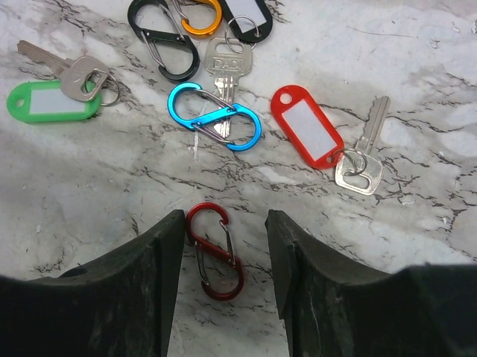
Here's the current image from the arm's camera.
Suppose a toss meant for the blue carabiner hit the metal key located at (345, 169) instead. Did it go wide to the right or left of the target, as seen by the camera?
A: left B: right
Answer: B: right
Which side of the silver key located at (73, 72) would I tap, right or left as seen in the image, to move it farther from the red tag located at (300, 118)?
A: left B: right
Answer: B: right
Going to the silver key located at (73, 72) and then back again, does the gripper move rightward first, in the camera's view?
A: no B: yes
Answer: A: no
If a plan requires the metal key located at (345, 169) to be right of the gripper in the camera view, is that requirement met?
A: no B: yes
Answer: B: yes
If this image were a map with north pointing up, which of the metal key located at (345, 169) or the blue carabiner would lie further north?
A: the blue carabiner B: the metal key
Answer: A: the blue carabiner
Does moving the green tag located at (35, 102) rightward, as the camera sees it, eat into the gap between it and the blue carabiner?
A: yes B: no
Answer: A: yes
